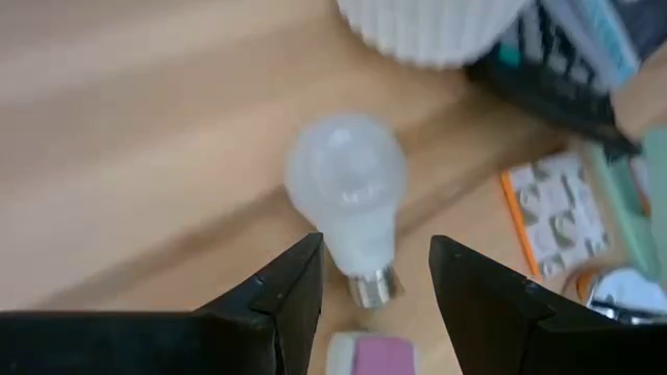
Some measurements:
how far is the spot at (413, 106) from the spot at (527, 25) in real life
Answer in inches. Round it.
4
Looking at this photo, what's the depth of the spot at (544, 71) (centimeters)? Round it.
22
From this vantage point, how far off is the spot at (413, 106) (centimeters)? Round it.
21
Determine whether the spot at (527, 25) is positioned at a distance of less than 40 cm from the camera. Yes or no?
Yes.
